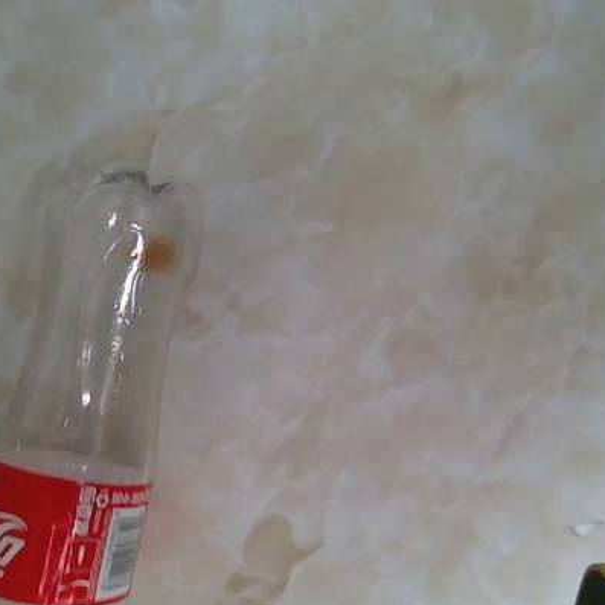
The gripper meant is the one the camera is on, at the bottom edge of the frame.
[request] Which direction, left or right, aligns the end effector with the bottle?
[reply] Going by the photo, left.
[request] From where this photo was taken, how far away is the red label (cm)? Round it.
[reply] Roughly 20 centimeters.
[request] Looking at the image, how far left or right of the fingertips is the red label (cm)? Round it.
[reply] My estimate is 8 centimeters left.
[request] Please estimate how far the bottle lies ahead of the gripper tips along its pointing axis. I need it in cm. Round it.
[reply] I'd say 10 centimeters.
